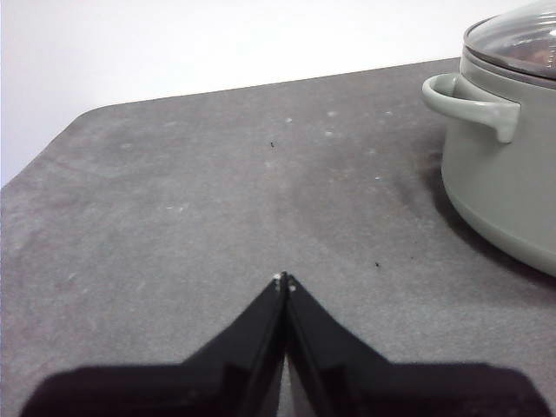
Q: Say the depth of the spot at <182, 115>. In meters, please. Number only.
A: 0.66
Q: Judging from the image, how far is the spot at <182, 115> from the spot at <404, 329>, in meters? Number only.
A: 0.53
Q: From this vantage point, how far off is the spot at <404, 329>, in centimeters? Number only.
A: 25
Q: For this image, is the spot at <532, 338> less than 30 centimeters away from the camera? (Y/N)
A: Y
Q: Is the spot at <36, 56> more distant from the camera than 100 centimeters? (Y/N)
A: N
